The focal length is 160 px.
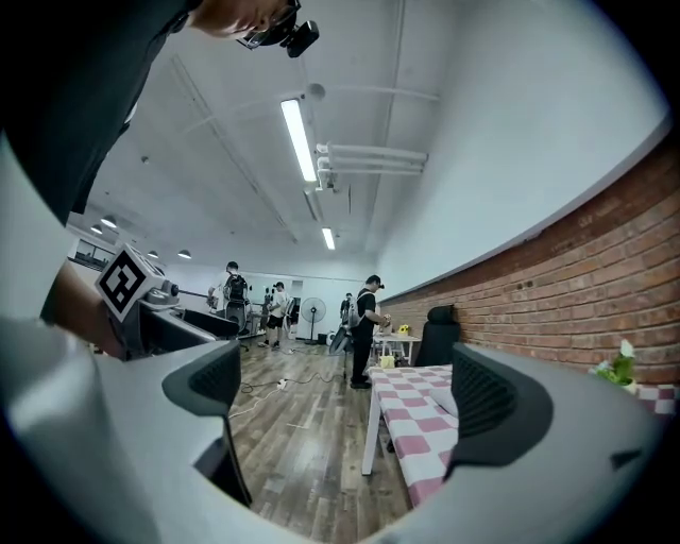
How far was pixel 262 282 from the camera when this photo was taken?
4.779m

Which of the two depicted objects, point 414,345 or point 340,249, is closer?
point 414,345

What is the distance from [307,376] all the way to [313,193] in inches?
114.39

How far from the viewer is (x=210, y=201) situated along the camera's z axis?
3.243 metres

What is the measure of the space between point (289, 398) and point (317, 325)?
3360 mm

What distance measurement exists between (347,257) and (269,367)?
153.14 inches

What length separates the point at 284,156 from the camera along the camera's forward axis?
229.2 cm

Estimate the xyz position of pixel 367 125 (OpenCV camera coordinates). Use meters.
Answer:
(0.330, -1.863, 1.681)

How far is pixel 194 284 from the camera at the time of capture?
4087 millimetres

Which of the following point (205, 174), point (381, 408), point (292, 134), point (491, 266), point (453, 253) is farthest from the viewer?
point (205, 174)

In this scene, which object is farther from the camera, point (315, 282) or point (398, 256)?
point (315, 282)

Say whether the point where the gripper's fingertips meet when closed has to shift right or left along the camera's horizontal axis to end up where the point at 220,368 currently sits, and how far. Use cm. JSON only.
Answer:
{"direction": "left", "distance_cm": 6.8}

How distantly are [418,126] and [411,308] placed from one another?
2522 millimetres

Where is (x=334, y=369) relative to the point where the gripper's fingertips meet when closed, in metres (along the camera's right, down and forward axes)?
(-0.134, 1.793, 2.506)

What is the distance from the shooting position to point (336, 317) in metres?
4.821

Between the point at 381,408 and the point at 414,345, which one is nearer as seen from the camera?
the point at 381,408

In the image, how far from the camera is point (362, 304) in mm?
2015

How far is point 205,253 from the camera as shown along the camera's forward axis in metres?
4.416

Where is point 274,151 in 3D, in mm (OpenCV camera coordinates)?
(-1107, -1914, 2178)

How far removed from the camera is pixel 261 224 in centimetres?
438.5

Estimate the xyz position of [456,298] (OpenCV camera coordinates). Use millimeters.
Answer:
(1043, 278, 1265)

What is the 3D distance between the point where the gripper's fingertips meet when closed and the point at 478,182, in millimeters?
1326

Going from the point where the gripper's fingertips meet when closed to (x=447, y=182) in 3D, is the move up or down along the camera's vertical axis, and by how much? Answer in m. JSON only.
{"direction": "up", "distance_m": 0.835}

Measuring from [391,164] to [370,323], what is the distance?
2.032 metres

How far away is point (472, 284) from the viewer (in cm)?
106.1

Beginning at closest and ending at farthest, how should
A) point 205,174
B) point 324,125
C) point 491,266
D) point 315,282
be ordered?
point 491,266 → point 324,125 → point 205,174 → point 315,282

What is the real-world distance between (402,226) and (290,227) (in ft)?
10.752
